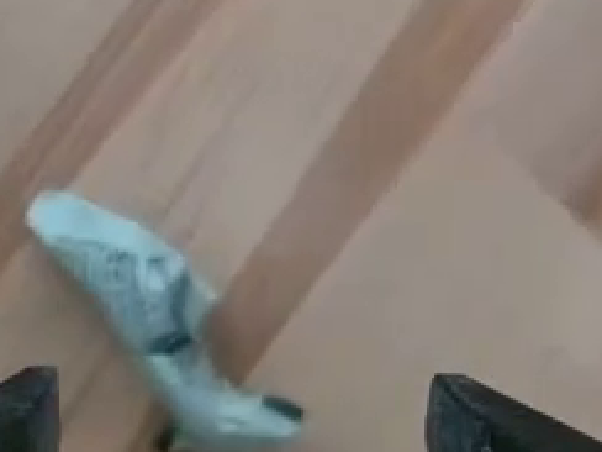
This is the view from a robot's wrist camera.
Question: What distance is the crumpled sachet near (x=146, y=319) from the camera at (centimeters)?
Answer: 12.8

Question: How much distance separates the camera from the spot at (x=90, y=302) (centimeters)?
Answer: 13.4

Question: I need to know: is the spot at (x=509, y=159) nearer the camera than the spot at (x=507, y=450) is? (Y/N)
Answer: N

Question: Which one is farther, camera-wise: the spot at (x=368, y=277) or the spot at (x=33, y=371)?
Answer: spot at (x=368, y=277)

